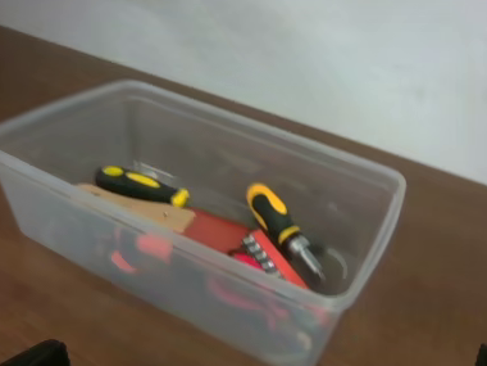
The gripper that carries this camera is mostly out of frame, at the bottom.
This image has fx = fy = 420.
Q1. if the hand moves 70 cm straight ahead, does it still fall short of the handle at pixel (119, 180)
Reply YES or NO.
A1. NO

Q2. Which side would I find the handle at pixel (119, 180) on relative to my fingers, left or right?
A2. left

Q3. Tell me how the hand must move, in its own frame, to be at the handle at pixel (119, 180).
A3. left by 16.0 cm; down by 8.0 cm; forward by 33.3 cm

